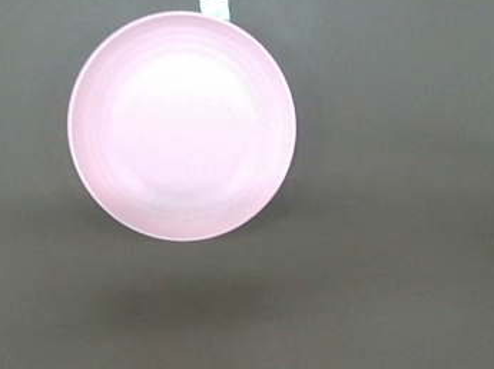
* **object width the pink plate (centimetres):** 19.5
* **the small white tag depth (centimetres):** 48.3
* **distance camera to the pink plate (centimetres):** 50.1
